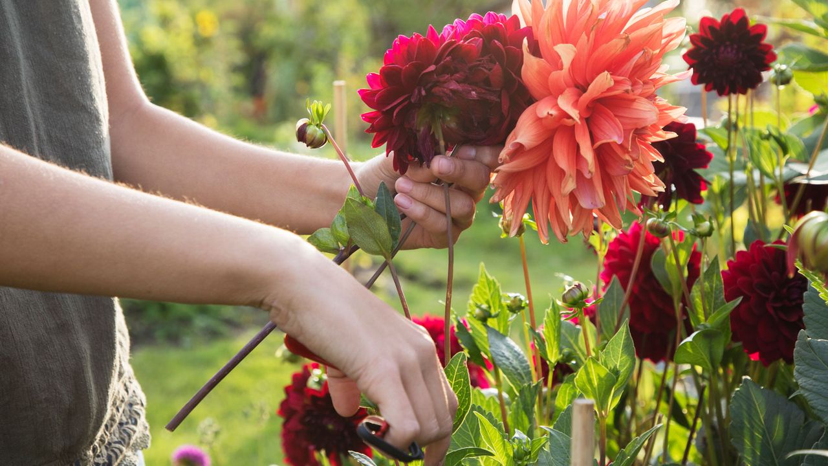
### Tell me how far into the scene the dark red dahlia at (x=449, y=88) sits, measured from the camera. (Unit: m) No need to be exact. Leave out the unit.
0.82

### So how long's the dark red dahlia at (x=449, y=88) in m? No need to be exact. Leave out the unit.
0.14

